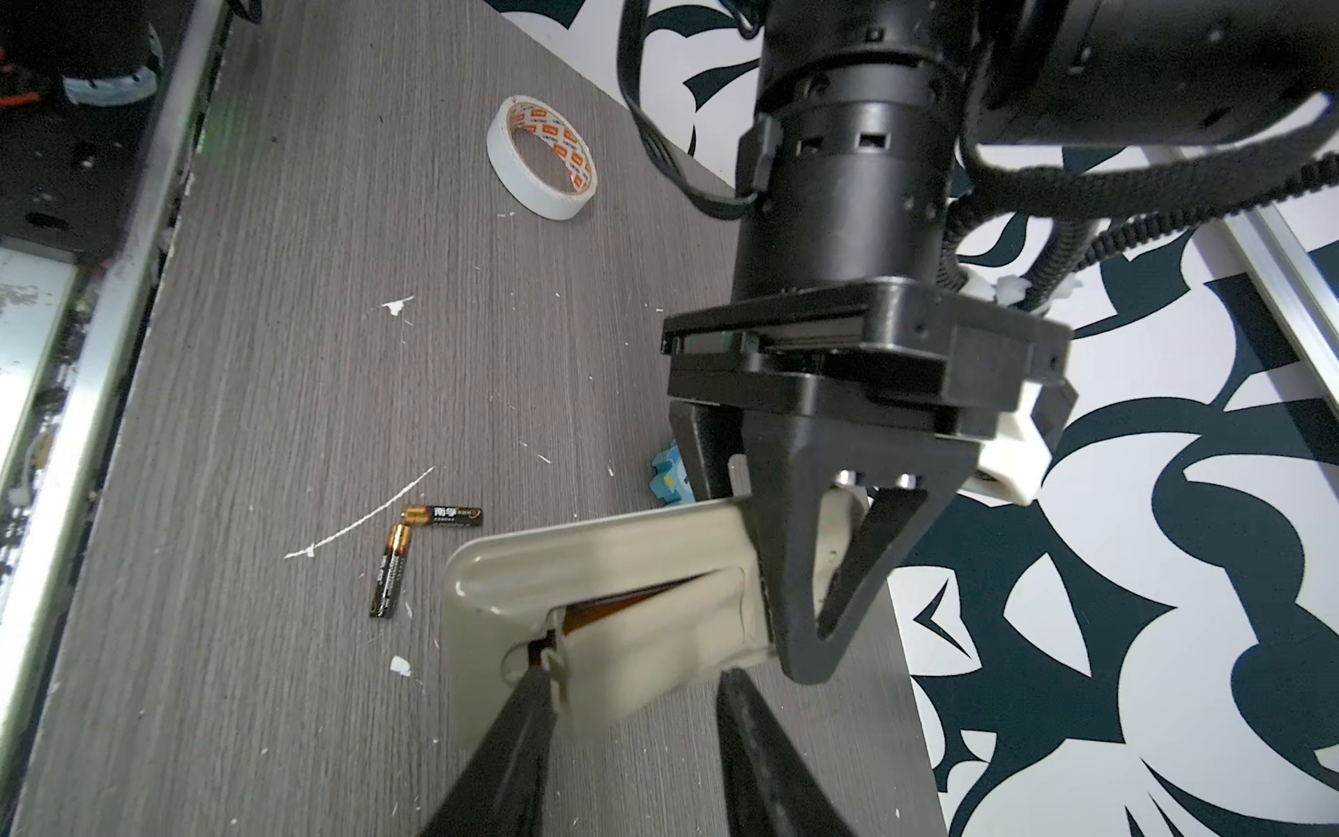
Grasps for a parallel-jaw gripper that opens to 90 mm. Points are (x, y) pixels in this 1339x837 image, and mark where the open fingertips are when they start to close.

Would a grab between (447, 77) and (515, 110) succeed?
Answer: No

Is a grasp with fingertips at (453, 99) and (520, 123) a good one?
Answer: No

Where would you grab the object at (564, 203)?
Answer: [[482, 109], [520, 147]]

